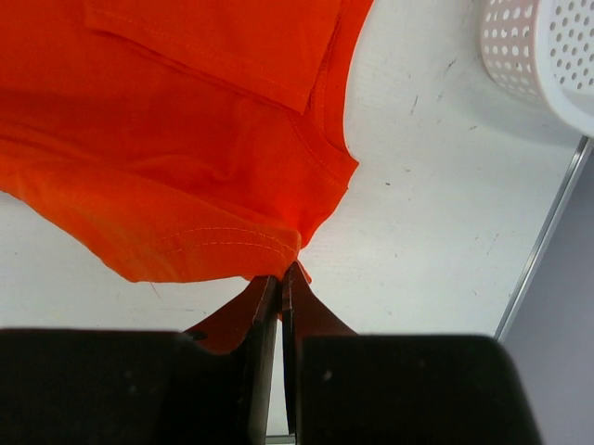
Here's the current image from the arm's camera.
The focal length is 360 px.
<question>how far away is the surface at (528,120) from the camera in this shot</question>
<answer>33.5cm</answer>
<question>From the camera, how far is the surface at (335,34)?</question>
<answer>26.6cm</answer>
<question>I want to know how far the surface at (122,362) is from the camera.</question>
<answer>3.1cm</answer>
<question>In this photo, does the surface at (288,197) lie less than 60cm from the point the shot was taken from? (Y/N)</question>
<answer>Y</answer>
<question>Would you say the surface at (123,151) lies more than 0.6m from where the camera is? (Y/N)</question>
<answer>N</answer>
